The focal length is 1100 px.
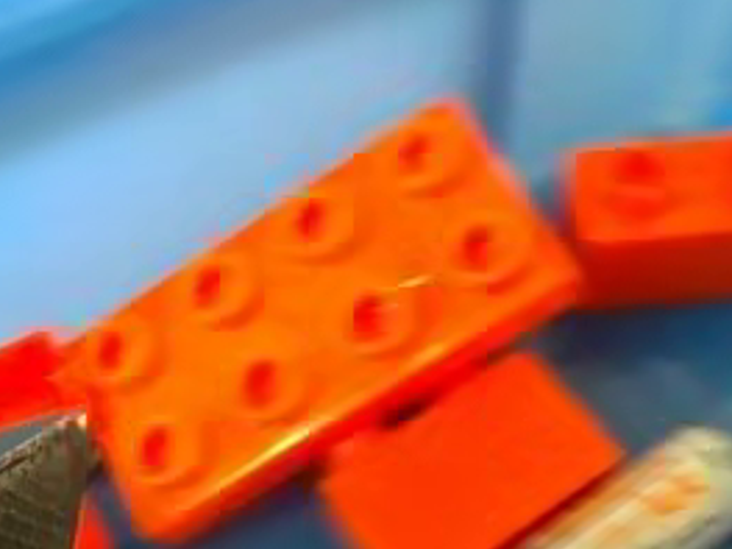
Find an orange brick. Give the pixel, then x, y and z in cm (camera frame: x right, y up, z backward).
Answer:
[474,480], at (1.4, -2.6, -13.9)

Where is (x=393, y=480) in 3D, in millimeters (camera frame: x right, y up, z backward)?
(3, -26, -139)

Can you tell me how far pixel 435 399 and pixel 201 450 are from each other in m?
0.031

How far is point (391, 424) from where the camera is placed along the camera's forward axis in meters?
0.141

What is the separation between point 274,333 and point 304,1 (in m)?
0.040

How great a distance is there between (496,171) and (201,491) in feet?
0.180

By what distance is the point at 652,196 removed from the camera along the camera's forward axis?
5.88 inches

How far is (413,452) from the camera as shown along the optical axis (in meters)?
0.140

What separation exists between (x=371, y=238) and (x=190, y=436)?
0.111 feet

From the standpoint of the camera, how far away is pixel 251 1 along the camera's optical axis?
13.0cm

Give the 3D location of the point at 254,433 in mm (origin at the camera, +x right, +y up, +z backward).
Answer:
(-14, -20, -134)

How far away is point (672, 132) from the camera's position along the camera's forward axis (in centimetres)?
17.9

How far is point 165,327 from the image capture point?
14.0 cm

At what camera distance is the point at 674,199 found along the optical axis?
15.1 cm

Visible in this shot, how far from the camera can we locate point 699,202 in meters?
0.151
